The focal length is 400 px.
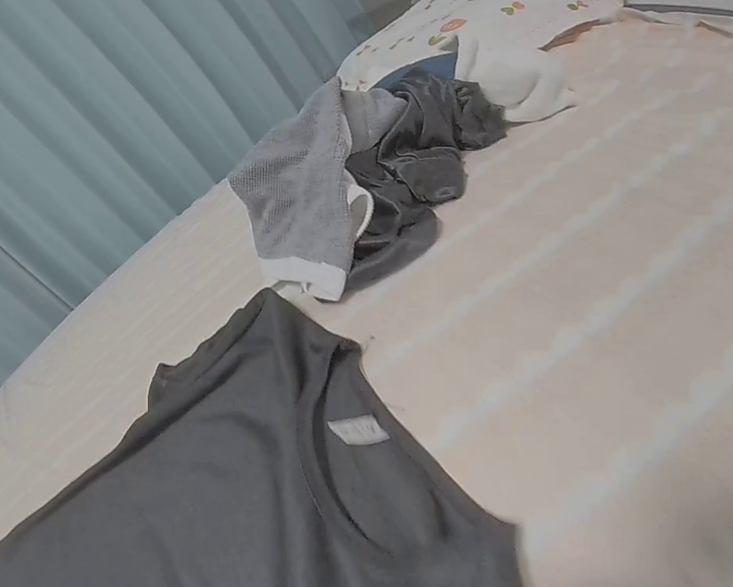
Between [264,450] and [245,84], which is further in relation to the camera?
[245,84]

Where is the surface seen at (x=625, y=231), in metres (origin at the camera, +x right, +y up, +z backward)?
(0.183, 0.052, -0.275)

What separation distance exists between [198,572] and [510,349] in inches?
9.63

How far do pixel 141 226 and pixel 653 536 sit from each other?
168.2 cm

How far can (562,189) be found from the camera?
1.131 feet

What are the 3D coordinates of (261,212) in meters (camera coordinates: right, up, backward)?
(-0.113, 0.092, -0.445)

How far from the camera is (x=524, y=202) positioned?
356 millimetres

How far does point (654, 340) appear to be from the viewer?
203mm

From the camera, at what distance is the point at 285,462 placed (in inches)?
9.62

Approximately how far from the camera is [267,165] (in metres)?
0.430

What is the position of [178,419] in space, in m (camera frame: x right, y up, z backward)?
(-0.175, -0.112, -0.337)

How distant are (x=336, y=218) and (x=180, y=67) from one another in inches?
53.01

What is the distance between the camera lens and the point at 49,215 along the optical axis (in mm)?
1288

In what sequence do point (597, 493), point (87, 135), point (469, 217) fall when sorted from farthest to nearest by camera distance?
point (87, 135) → point (469, 217) → point (597, 493)

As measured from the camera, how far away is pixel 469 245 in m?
0.341

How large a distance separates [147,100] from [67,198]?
46.5 centimetres

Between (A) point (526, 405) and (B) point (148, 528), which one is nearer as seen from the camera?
(A) point (526, 405)

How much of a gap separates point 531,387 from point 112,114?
1.595 m

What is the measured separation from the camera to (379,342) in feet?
0.983

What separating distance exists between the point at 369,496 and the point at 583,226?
0.811 feet

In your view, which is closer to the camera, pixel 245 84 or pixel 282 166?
pixel 282 166

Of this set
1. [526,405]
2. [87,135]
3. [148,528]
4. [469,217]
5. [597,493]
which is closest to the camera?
[597,493]

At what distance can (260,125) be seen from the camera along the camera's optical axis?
58.97 inches
